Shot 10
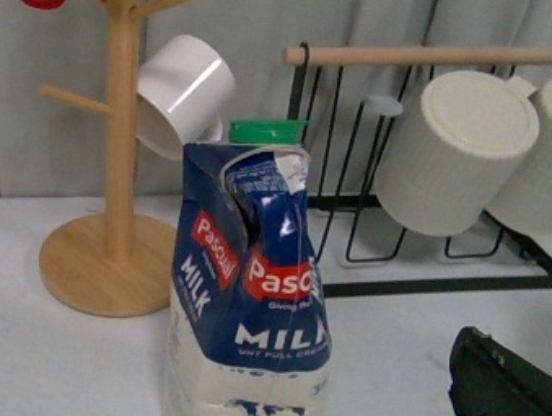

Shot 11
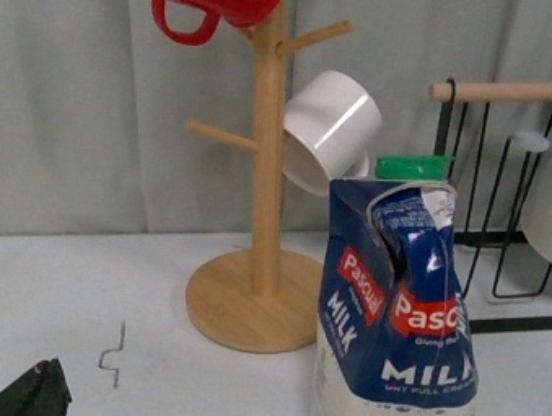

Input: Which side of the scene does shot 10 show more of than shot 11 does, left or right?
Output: right
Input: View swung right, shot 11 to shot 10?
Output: yes
